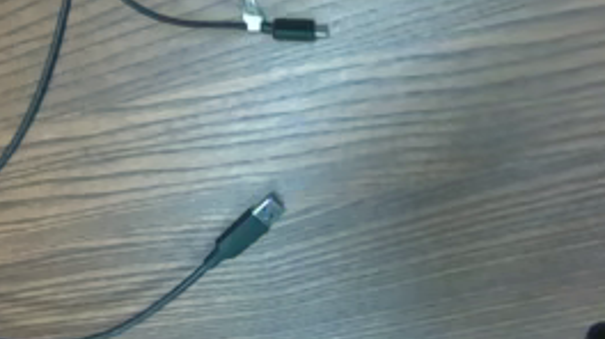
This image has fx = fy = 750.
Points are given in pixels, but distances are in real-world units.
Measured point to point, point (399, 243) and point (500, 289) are 2 inches apart.
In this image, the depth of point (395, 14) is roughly 15 inches.
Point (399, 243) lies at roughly 15 inches from the camera.
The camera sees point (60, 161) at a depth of 16 inches.
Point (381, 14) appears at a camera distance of 15 inches.
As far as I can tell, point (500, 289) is 15 inches from the camera.
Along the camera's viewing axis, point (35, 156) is 16 inches out.
